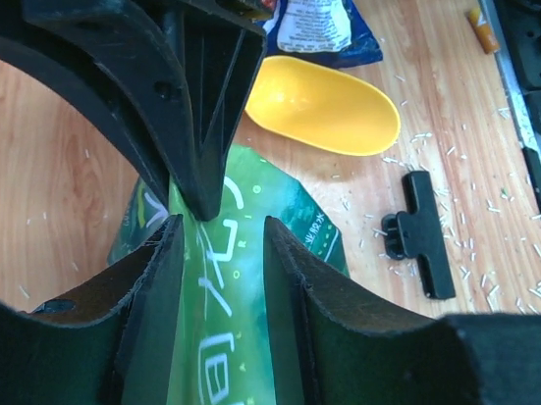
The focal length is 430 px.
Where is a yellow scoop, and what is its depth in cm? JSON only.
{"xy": [312, 104], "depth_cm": 33.4}
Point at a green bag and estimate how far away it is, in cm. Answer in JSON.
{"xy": [232, 241], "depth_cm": 18.1}
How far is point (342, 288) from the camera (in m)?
0.09
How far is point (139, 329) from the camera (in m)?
0.07
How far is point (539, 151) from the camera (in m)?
0.35
